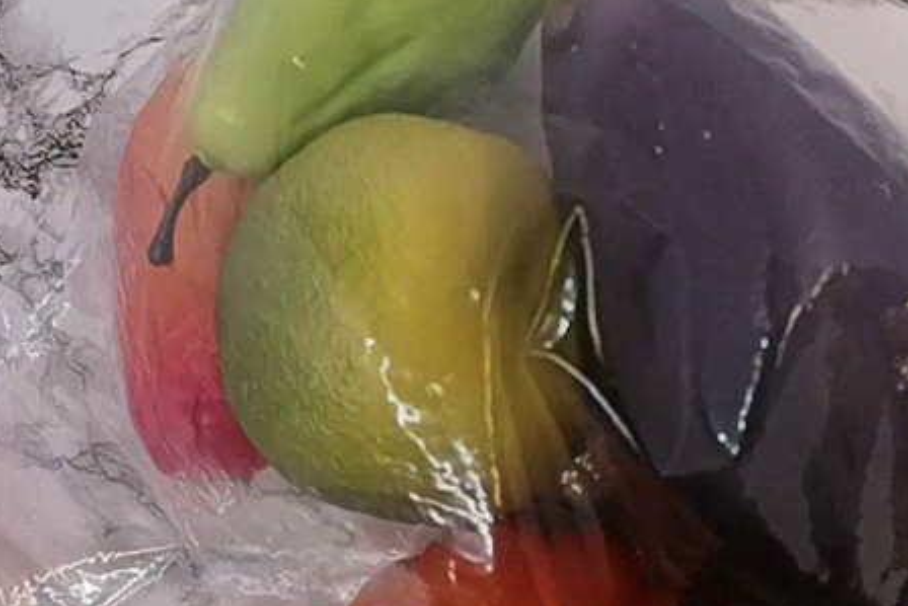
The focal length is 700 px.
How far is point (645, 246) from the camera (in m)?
0.089
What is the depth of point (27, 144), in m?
0.212
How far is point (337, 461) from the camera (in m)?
0.091
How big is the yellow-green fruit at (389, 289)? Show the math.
True span ≈ 5.7 cm
Edges: (369, 119), (416, 517)
Span in the image = √((416 - 369)² + (517 - 119)²) = 401 px
